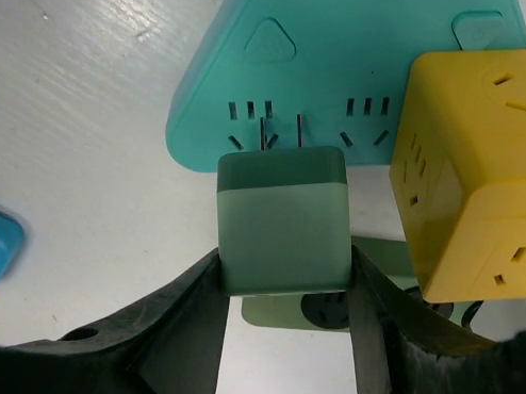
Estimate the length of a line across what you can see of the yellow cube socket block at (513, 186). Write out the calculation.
Actual size ≈ 7.9 cm
Opposite edges: (510, 51), (517, 297)
Size in pixels = √((517 − 510)² + (297 − 51)²) = 246 px
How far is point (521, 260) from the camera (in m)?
0.121
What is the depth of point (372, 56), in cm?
13.5
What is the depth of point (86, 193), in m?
0.203
